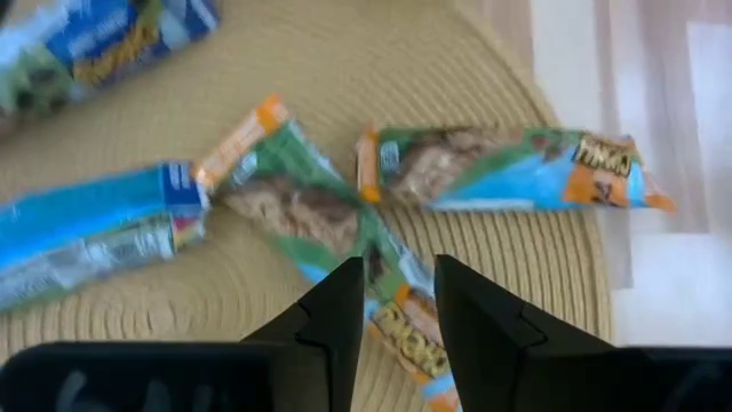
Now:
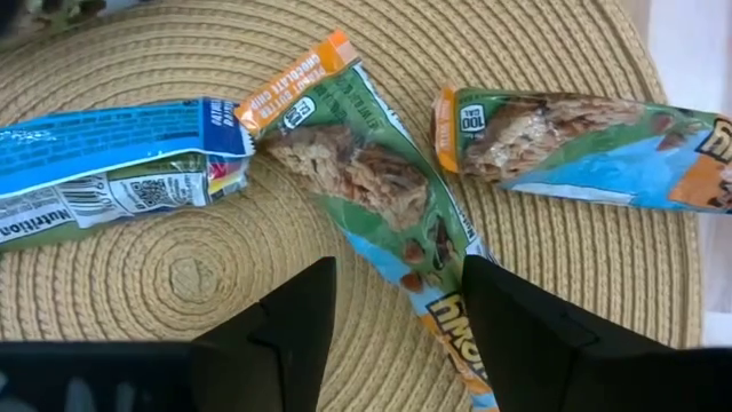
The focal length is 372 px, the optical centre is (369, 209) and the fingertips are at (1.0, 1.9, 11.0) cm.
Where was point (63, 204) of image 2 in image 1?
[48, 269]
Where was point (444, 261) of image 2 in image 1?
[378, 276]
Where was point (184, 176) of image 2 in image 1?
[151, 232]
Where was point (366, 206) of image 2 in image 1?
[310, 238]
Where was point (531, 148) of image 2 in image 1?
[440, 174]
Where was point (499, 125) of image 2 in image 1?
[411, 158]
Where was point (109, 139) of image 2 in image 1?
[83, 208]
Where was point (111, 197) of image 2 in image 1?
[89, 258]
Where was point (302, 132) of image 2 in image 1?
[249, 183]
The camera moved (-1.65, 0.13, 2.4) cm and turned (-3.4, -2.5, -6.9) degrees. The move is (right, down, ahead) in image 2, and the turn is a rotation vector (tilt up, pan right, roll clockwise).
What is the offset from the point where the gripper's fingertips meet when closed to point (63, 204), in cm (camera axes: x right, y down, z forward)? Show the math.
In image 1: (48, 269)
Lens distortion: small, but the point shifts too little to triangulate reliably
Depth by eye ~ 10.6 cm
Right of the camera = (x - centre x) * depth / focal length = (63 - 369) * 10.6 / 372 = -8.7 cm
Down from the camera = (y - centre y) * depth / focal length = (204 - 209) * 10.6 / 372 = -0.1 cm
Offset = (right, down, depth) - fingertips = (-8.7, -0.1, 10.6) - (1.0, 1.9, 11.0) = (-9.7, -2.0, -0.4) cm
Is that point where the fingertips would close? no
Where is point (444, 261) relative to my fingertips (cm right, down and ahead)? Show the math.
In image 1: (378, 276)
Lens distortion: small
Corrected for the turn = (378, 276) rotated by (3.4, 2.5, 6.9) degrees = (387, 255)
Shift in x = 387 - 444 = -57 px
Pixels from centre = 387 - 369 = 18 px
Depth = (focal length * move right - pixels from centre * move ahead) / shift = (372 * (-1.65) - 18 * 2.4) / (-57) = (-613.8 - 43.2) / (-57) = -657 / (-57) = 11.5 cm
Right of the camera = (x - centre x) * depth / focal length = (444 - 369) * 11.5 / 372 = 2.3 cm
Down from the camera = (y - centre y) * depth / focal length = (261 - 209) * 11.5 / 372 = 1.6 cm
Offset = (right, down, depth) - fingertips = (2.3, 1.6, 11.5) - (1.0, 1.9, 11.0) = (1.3, -0.3, 0.5) cm
Is that point where the fingertips would close? maybe
